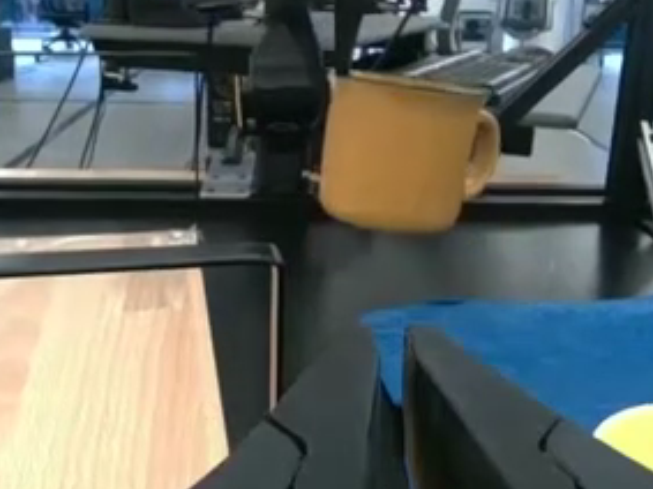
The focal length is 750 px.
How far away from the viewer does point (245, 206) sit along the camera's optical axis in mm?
732

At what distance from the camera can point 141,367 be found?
443mm

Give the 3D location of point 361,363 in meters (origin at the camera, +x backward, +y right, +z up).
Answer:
(-0.091, 0.004, -0.014)

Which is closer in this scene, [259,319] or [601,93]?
[259,319]

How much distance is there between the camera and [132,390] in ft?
1.383

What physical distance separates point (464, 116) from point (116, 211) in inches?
14.71

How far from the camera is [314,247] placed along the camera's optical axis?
657 millimetres

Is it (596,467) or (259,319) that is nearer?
(596,467)

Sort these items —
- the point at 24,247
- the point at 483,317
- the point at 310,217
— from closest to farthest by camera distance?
the point at 483,317
the point at 24,247
the point at 310,217

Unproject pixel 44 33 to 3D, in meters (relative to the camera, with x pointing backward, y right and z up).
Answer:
(-4.691, -1.785, 1.338)

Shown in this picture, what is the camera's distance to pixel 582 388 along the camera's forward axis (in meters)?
0.447

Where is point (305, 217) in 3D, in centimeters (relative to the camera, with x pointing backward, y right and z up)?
(-72.8, -2.0, 2.6)

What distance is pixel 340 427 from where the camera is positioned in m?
0.073

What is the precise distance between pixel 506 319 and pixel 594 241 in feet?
0.716

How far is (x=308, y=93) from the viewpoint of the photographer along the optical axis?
2.297 feet

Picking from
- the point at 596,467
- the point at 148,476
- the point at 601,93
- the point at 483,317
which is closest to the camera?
the point at 596,467

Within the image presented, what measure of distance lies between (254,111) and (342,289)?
22.4cm

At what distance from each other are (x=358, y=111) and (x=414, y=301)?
150 mm

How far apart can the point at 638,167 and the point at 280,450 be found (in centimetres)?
74.8

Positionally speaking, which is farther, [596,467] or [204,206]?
[204,206]

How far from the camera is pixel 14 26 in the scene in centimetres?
461.8

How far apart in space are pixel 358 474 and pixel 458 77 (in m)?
1.021

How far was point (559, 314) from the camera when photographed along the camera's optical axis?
0.533 m
